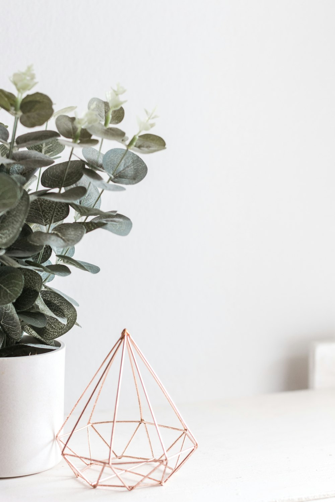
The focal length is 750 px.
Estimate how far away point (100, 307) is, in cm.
109.1
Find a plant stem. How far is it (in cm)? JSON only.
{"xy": [55, 202], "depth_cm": 77.6}
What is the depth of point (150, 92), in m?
1.089
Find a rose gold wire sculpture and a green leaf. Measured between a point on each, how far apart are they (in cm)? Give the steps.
Rose gold wire sculpture: pixel (116, 434), depth ~ 97.4 cm
Green leaf: pixel (60, 235), depth ~ 73.8 cm
Gap across the image ~ 25.8 cm
Depth gap = 97.4 - 73.8 = 23.6 cm
Straight-line distance = sqrt(gap across the image**2 + depth gap**2) = sqrt(25.8**2 + 23.6**2) = 35.0 cm
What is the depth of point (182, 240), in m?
1.132
